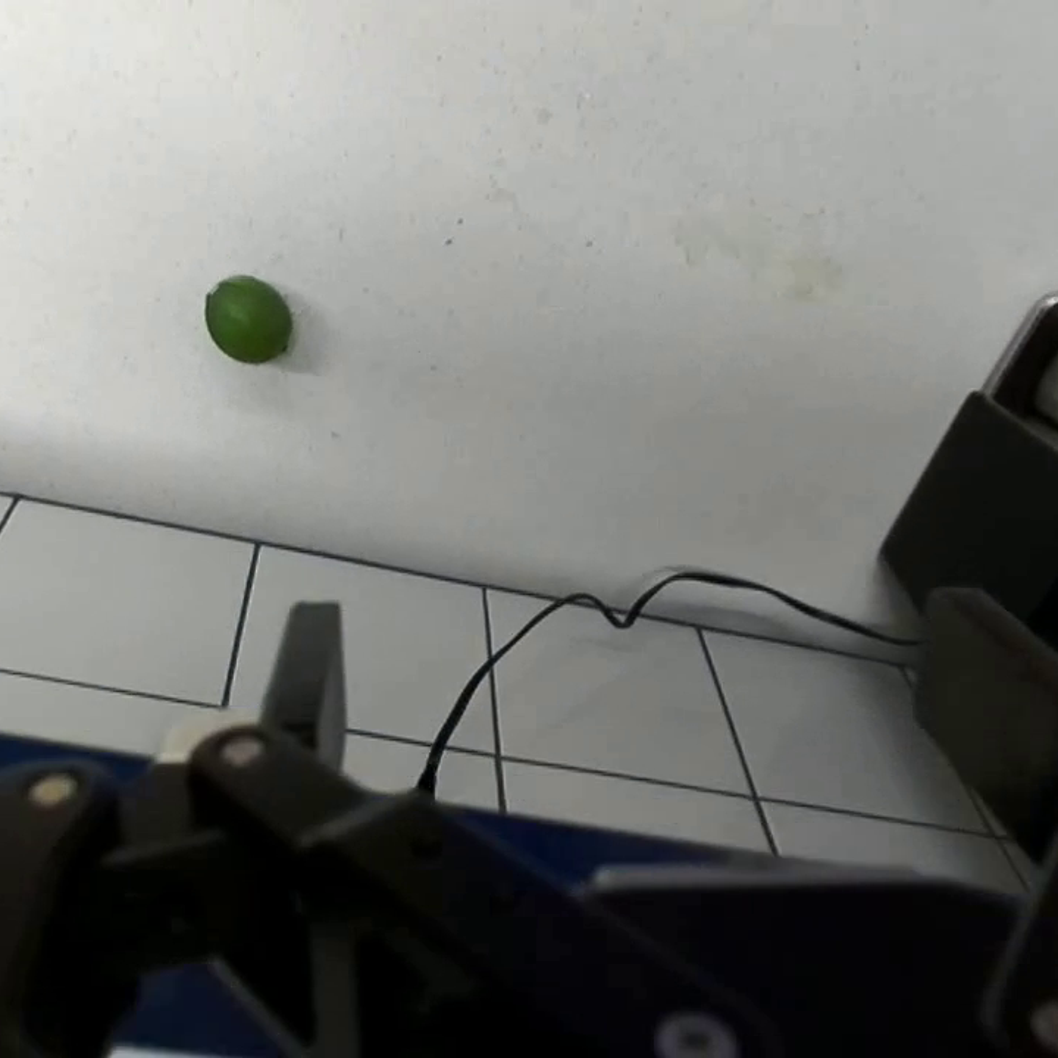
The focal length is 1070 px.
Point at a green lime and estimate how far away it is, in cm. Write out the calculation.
Pixel: (246, 310)
Endpoints: (228, 278), (268, 358)
Size in the image = √((268 - 228)² + (358 - 278)²) = 89 px
Real size ≈ 6.3 cm
Depth = focal length · real size / size in the image = 1070 · 6.3 / 89 = 75.7 cm
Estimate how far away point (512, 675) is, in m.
0.86
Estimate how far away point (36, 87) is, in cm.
72.2
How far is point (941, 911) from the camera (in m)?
0.09
